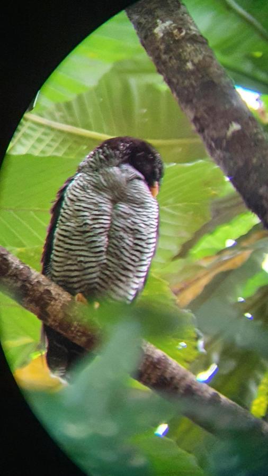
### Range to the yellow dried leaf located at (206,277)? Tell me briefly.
The z-distance from the camera to the yellow dried leaf located at (206,277) is 4.8 feet.

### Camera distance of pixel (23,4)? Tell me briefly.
The range from the camera to pixel (23,4) is 5.4 feet.

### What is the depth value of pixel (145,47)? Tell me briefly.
The range from the camera to pixel (145,47) is 5.0 feet.

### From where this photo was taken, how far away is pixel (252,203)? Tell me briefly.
Pixel (252,203) has a depth from the camera of 4.7 feet.

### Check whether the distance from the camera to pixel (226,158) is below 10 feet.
Yes

